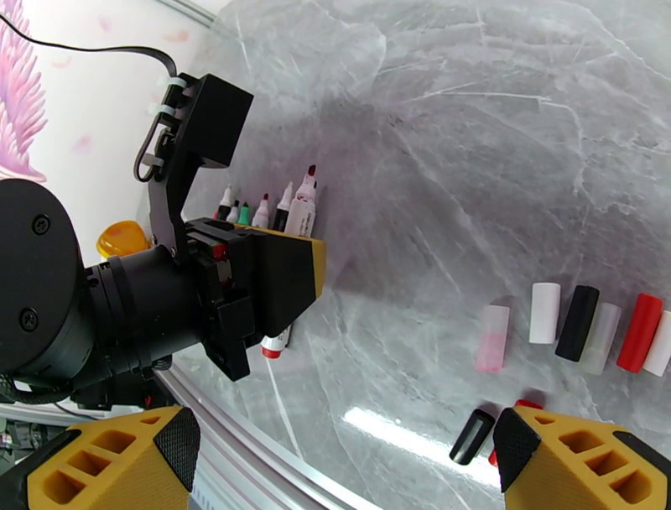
Q1. what is distance of the stray black cap at (471,435) to the camera
A. 8.5 cm B. 16.6 cm
A1. B.

Q2. how far between the stray black cap at (471,435) and the point at (548,382)
A. 3.6 cm B. 7.1 cm C. 5.0 cm D. 9.9 cm
A2. C.

Q3. Looking at this photo, what's the depth of the point at (272,24)?
A. 28.1 cm B. 68.6 cm C. 43.9 cm D. 18.0 cm
A3. C.

